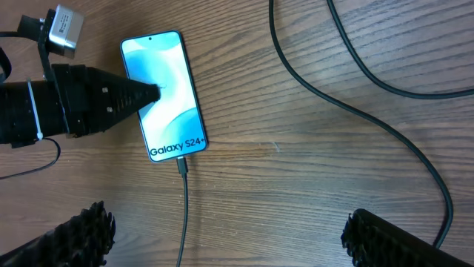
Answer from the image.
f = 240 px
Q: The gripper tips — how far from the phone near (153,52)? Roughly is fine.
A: Roughly 27 centimeters.
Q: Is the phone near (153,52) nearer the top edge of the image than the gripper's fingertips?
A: Yes.
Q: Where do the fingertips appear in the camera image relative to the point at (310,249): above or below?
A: Above.
